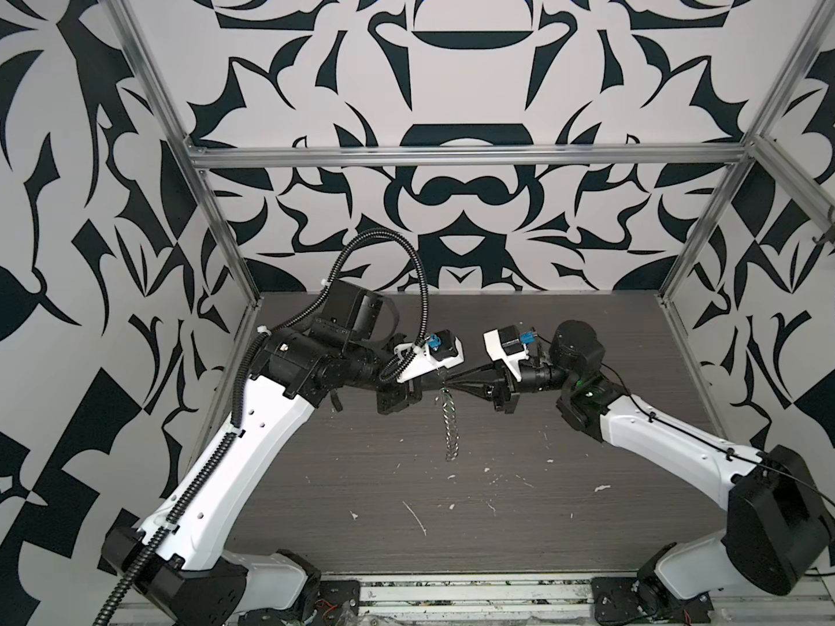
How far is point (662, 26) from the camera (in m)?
0.780
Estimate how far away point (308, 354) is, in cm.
45.6
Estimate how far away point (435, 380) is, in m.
0.637
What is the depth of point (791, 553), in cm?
44.1
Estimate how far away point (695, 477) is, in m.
0.502
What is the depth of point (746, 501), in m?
0.429
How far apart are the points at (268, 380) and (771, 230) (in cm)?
100.4
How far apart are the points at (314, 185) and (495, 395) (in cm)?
68.0
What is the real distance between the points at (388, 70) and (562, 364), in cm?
64.5
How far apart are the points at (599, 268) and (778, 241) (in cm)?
40.6
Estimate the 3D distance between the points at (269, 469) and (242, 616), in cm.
46.3
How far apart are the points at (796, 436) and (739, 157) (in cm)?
58.6
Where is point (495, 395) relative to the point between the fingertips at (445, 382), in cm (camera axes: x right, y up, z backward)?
7.5, -1.9, 0.5
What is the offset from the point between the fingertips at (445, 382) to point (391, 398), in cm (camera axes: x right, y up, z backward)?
-7.4, -1.3, 7.7
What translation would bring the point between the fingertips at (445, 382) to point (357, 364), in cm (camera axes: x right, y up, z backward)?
-11.0, 3.5, 12.2
